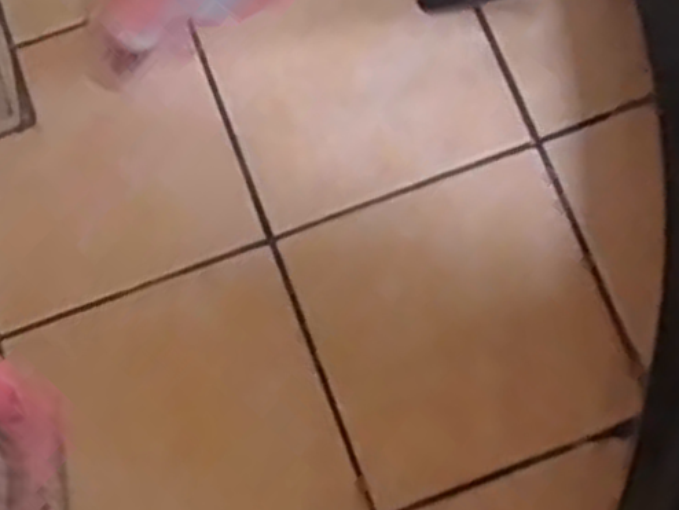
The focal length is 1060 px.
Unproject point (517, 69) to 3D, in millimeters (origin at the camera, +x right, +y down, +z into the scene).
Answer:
(94, -99, 567)

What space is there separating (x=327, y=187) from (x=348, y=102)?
0.048 m

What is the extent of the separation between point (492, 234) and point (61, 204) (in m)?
0.225

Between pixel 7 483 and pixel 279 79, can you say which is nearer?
pixel 7 483

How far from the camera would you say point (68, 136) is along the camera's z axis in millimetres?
548

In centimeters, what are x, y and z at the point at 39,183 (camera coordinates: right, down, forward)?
(-15.8, -3.7, 54.4)

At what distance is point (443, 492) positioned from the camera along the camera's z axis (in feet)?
1.757

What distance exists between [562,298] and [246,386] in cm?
16.6

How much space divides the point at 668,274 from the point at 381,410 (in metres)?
0.158

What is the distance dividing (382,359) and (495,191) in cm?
10.4

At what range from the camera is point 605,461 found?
1.776ft

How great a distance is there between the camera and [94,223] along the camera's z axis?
54.2cm

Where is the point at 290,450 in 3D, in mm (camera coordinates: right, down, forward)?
(-25, 96, 532)

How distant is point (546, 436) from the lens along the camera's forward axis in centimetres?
54.3

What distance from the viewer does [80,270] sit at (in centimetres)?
53.7

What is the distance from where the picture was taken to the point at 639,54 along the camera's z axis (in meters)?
0.571

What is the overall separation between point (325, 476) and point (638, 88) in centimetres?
26.1

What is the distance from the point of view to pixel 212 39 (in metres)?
0.558

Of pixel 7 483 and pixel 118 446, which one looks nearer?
pixel 7 483

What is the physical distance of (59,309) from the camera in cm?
53.1
